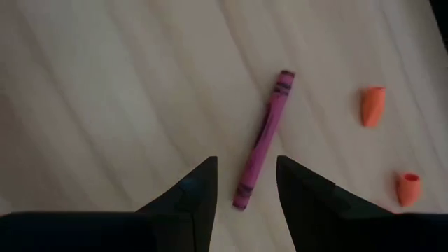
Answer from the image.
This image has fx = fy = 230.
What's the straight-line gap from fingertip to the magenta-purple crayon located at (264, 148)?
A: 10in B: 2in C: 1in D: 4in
C

